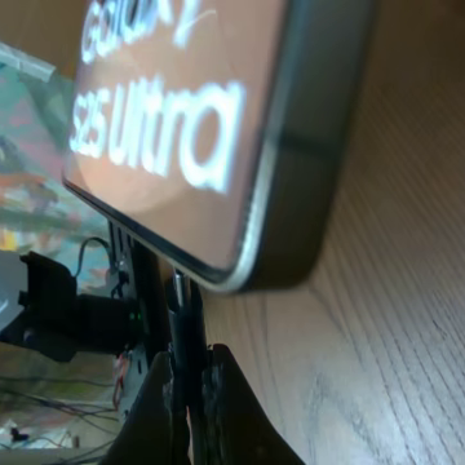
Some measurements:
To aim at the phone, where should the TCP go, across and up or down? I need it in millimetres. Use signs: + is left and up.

-4, +67

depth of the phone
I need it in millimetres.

42

